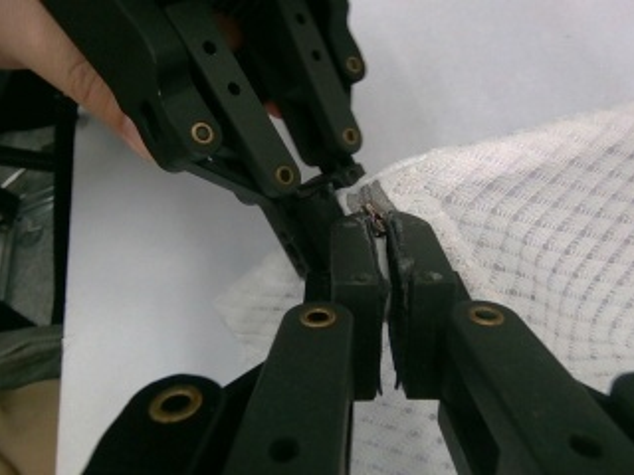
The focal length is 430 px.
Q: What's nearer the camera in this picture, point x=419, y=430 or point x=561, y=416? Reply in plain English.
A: Point x=561, y=416 is the nearer one.
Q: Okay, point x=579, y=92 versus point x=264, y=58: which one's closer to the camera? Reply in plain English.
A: Point x=264, y=58 is the nearer one.
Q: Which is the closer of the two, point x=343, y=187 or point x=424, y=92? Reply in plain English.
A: It looks like point x=343, y=187 is nearer.
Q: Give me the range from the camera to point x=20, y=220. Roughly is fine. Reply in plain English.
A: 128 cm.
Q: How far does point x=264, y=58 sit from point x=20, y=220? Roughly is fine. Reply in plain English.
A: Approximately 140 cm.
